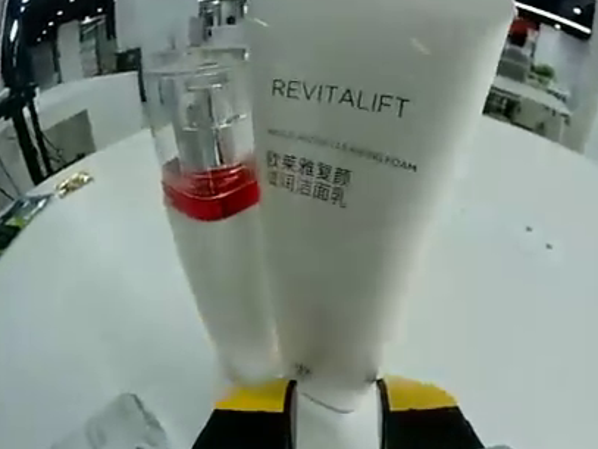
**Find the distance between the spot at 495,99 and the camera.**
about 319.8 cm

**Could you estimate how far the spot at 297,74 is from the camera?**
about 6.3 cm

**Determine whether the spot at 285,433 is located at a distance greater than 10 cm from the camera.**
no

